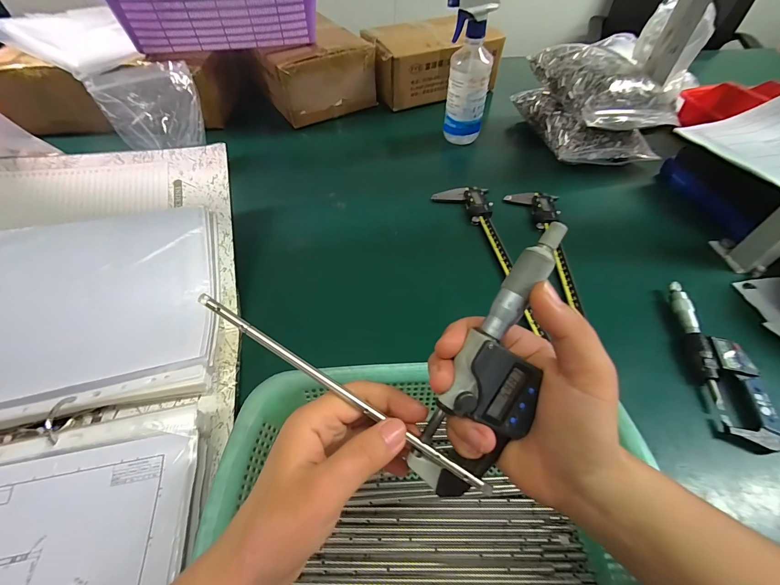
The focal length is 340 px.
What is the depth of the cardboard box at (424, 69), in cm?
75.3
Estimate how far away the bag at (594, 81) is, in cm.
57.8
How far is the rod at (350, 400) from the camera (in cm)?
19.1
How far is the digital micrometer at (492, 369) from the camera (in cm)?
18.1
